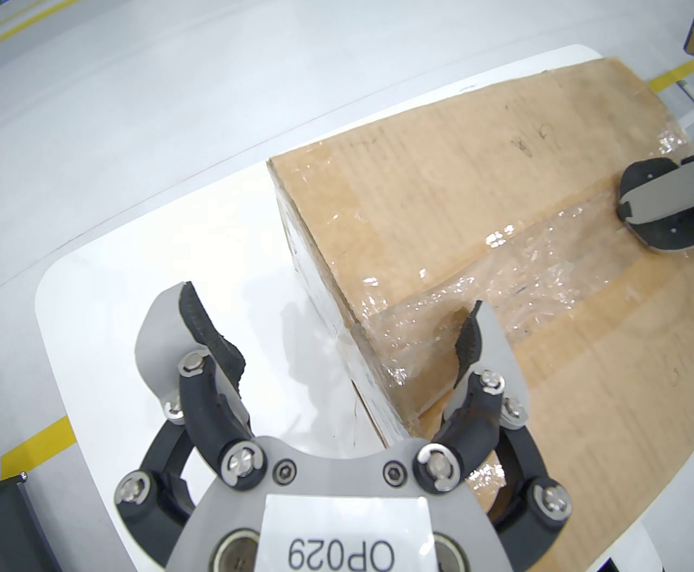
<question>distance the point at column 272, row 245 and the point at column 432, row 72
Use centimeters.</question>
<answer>148.7</answer>
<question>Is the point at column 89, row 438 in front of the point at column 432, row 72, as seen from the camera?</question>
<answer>yes</answer>
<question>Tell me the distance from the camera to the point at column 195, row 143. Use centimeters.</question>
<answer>105.7</answer>
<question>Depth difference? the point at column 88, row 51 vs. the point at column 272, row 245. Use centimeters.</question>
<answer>88.8</answer>
